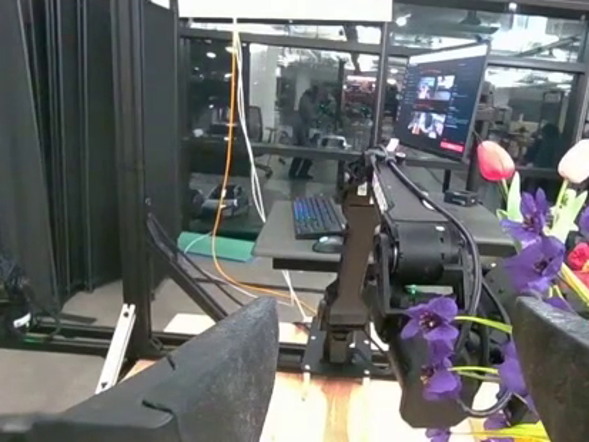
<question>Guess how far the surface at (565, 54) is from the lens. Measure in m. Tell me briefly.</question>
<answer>That's 3.22 metres.</answer>
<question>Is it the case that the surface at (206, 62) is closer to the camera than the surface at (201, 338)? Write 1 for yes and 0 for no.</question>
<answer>0</answer>
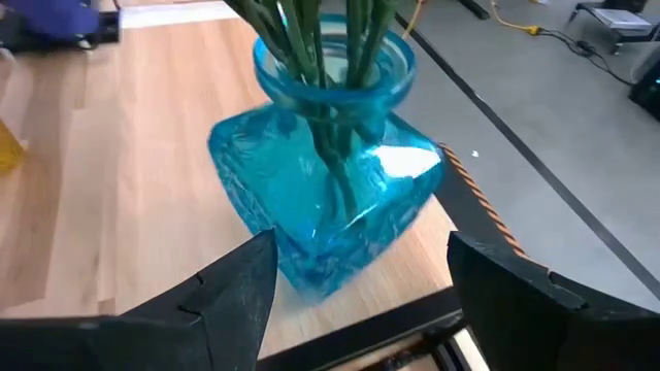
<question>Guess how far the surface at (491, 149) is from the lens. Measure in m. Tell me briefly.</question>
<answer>That's 1.74 metres.</answer>
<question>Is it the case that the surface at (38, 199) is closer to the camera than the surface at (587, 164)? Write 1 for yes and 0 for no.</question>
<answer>1</answer>
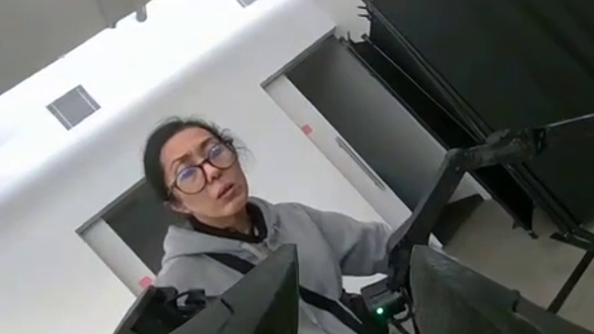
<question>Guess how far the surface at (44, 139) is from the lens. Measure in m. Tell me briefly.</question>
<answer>That's 2.93 metres.</answer>
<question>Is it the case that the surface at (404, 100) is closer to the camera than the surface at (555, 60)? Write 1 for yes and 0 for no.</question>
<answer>0</answer>
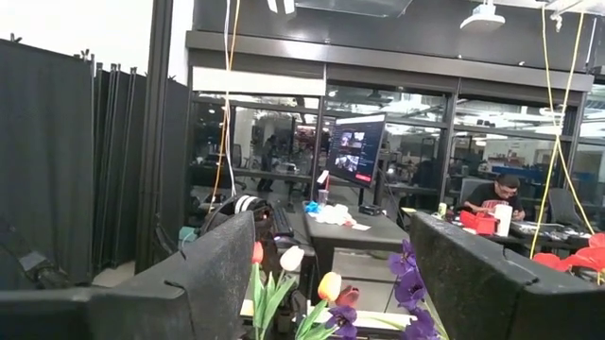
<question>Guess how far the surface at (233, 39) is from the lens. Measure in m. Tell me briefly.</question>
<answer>That's 3.37 metres.</answer>
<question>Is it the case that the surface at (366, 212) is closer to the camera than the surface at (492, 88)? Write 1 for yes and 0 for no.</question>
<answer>1</answer>
